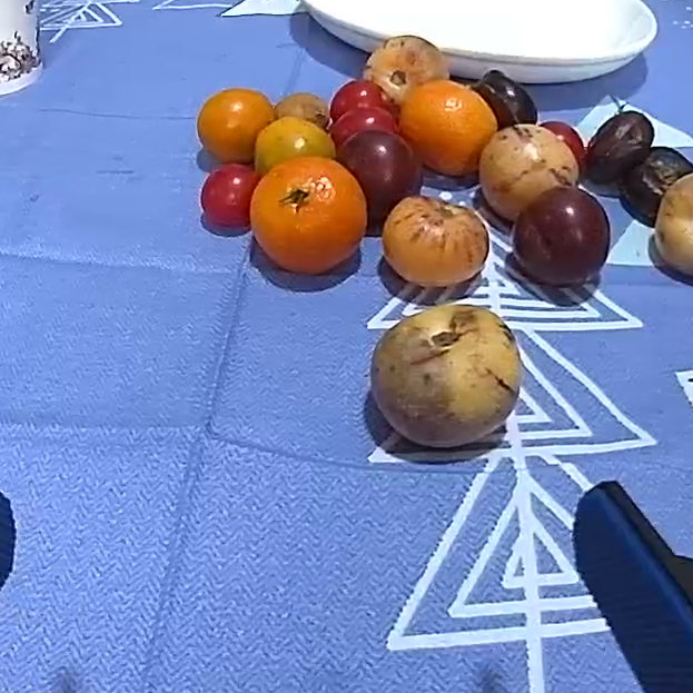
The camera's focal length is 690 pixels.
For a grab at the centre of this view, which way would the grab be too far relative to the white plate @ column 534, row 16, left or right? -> Left.
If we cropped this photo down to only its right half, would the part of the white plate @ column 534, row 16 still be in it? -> Yes.
